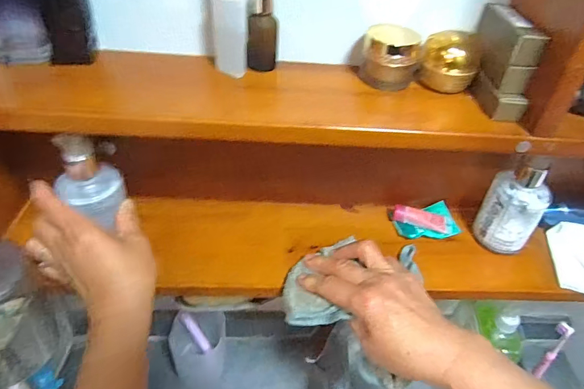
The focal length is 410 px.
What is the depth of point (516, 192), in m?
0.406
